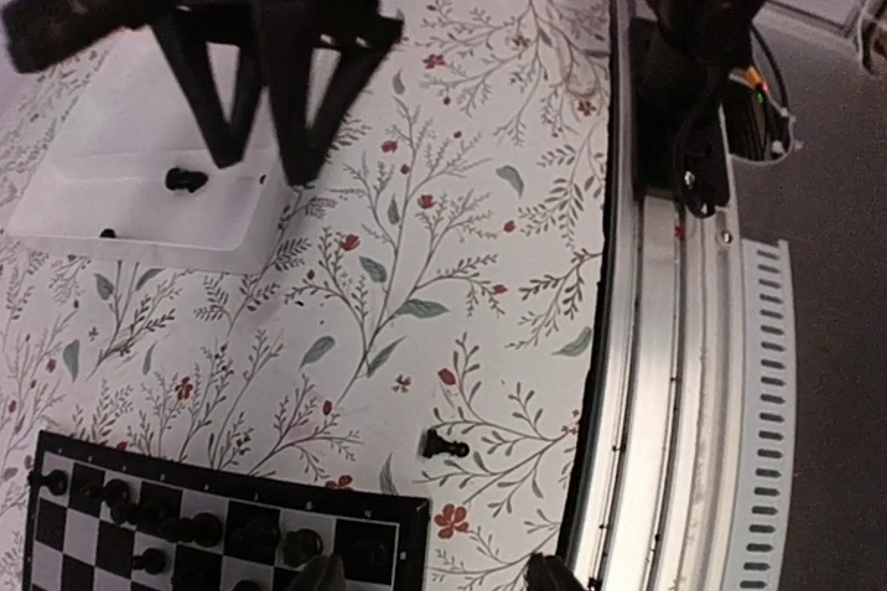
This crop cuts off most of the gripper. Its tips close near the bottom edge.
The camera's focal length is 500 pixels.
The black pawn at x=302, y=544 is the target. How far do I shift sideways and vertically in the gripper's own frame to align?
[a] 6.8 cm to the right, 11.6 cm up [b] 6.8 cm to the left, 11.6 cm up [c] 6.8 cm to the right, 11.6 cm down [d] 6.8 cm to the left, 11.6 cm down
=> [d]
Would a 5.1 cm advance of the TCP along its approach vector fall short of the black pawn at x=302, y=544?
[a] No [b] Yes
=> [b]
